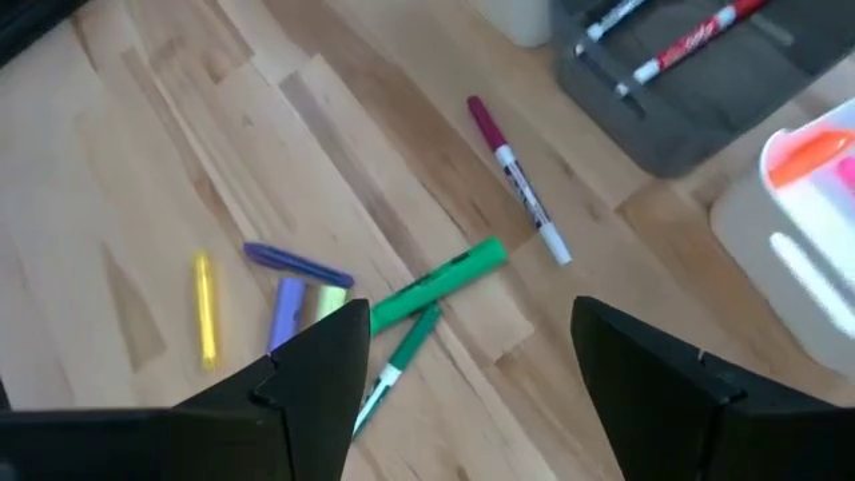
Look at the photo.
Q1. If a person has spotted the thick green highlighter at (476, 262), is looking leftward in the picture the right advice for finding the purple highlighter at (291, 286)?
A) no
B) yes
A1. B

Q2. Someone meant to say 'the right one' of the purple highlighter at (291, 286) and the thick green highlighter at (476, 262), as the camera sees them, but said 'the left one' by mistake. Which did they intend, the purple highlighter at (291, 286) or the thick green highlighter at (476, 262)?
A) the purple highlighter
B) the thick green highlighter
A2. B

